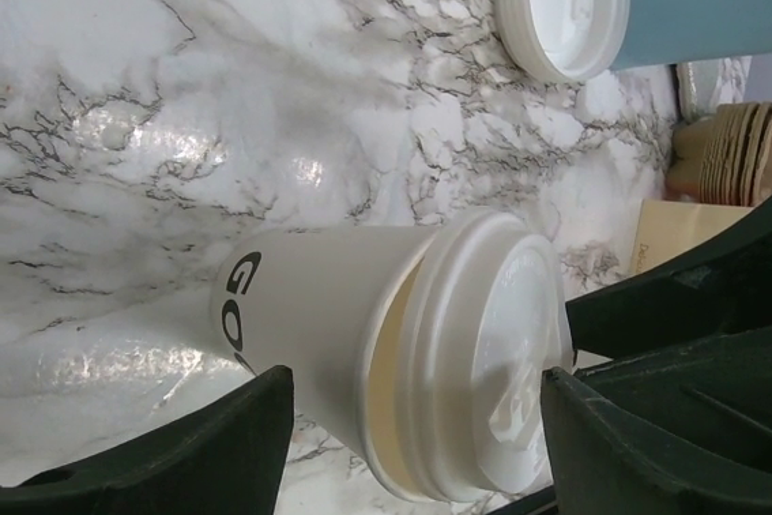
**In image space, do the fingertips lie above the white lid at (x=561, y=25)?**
No.

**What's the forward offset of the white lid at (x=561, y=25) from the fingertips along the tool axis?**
25.1 centimetres.

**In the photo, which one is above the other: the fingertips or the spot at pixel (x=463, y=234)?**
The spot at pixel (x=463, y=234).

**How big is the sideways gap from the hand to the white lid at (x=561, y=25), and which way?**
Right 7.9 centimetres.

